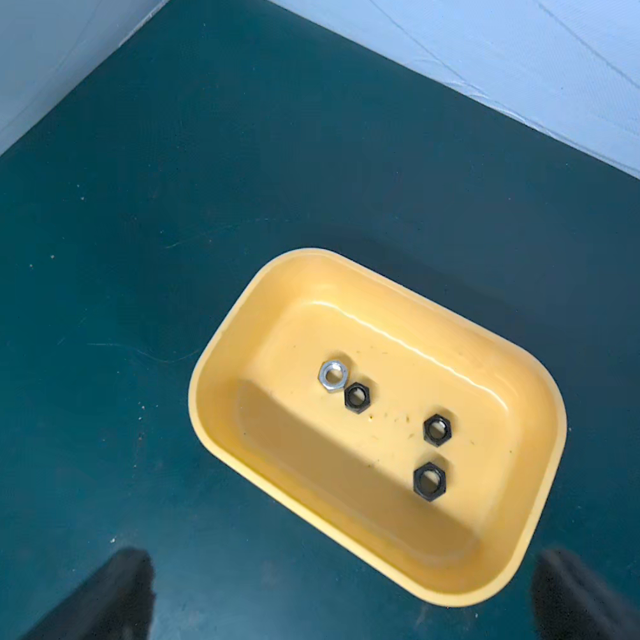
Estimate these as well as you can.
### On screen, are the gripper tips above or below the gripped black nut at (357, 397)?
below

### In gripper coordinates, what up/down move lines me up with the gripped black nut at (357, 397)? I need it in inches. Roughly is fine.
5in down

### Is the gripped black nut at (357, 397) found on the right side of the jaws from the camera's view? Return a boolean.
true

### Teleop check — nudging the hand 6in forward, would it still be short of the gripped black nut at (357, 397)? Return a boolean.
true

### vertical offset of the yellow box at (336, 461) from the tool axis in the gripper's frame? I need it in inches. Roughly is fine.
6in down

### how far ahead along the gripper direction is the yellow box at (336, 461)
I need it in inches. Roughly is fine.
8in

